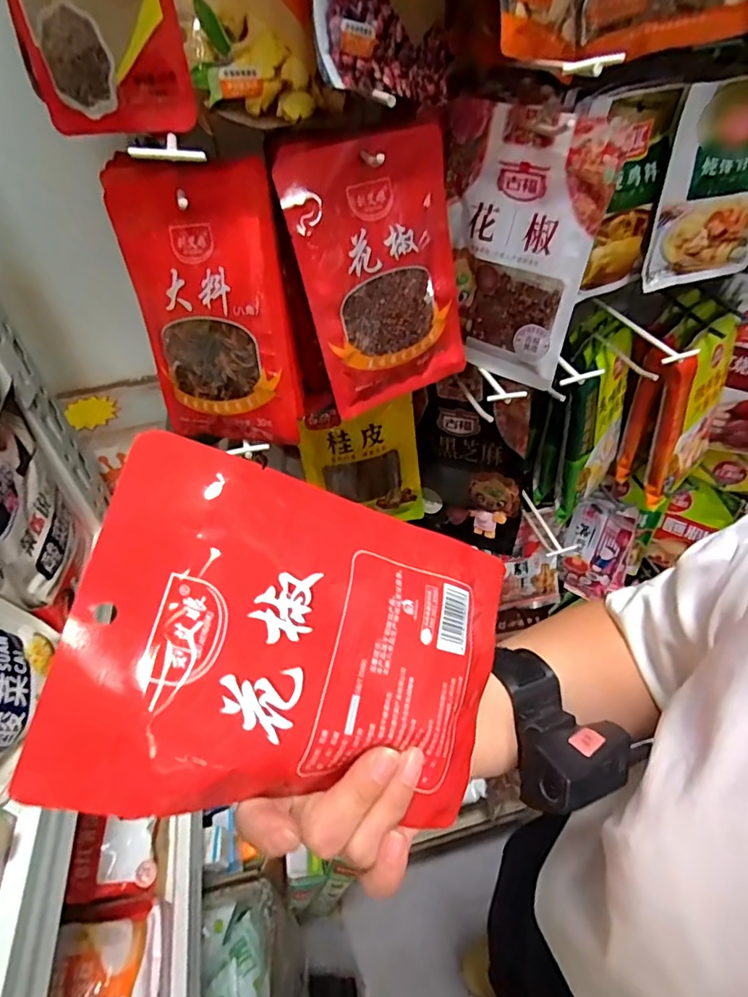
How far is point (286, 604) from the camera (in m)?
0.220
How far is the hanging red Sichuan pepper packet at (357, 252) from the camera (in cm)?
44.4
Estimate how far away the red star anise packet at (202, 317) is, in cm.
42.0
